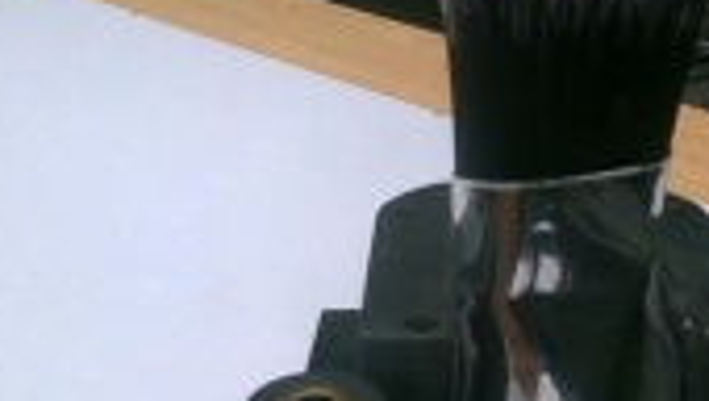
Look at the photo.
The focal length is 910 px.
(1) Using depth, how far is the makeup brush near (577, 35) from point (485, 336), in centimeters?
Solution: 3.0 centimeters.
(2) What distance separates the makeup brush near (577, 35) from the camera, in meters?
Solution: 0.072 meters.
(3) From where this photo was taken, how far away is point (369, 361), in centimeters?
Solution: 7.6 centimeters.
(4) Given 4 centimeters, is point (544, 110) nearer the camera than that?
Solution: No.
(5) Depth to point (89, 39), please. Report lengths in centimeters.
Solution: 48.1 centimeters.
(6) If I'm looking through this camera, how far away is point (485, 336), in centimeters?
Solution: 8.6 centimeters.
